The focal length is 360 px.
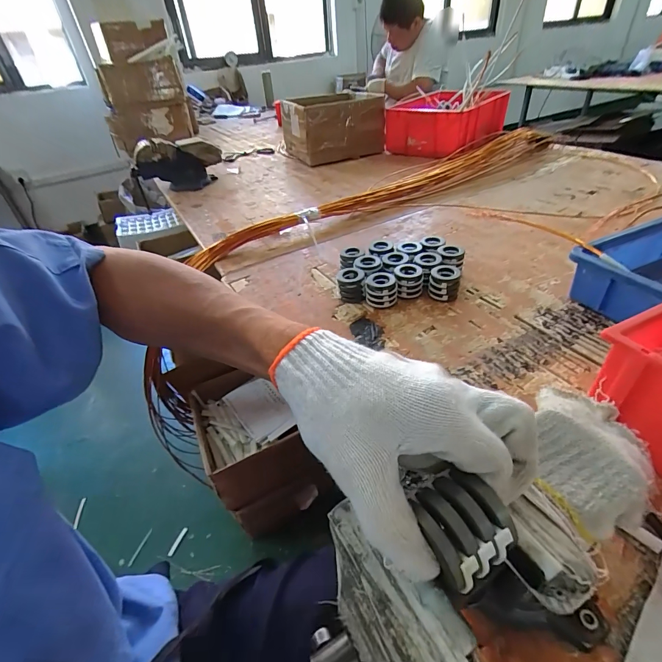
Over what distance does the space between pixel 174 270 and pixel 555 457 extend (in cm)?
31.7

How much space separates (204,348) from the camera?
28.0 cm

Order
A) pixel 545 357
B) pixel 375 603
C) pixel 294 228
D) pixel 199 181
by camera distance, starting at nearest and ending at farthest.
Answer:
pixel 375 603, pixel 545 357, pixel 294 228, pixel 199 181

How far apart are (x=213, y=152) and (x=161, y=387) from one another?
86.5 centimetres

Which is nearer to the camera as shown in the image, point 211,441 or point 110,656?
point 110,656

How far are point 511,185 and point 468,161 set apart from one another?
159 millimetres

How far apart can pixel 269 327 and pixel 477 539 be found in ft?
0.54

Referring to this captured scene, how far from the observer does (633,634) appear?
25.8 cm

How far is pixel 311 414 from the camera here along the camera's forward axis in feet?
0.66

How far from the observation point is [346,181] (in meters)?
1.24

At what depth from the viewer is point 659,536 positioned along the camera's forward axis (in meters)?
0.29

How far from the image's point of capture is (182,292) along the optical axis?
0.930 ft

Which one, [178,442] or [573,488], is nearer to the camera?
[573,488]

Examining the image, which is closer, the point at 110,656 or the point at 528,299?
the point at 110,656

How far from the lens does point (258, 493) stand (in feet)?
3.20

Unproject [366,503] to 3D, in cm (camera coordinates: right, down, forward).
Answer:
(1.7, 8.6, 17.9)

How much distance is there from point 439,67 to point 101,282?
2.45 meters

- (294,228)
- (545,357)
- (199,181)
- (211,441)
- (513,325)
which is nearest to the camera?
(545,357)

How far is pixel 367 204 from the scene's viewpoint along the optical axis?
931 mm

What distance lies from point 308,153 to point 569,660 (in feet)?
4.87

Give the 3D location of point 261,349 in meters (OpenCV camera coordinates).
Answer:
(-0.044, 0.012, 0.231)

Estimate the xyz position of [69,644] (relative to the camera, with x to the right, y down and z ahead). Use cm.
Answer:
(-17.9, 21.5, 24.7)

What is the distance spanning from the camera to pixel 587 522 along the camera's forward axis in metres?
0.22
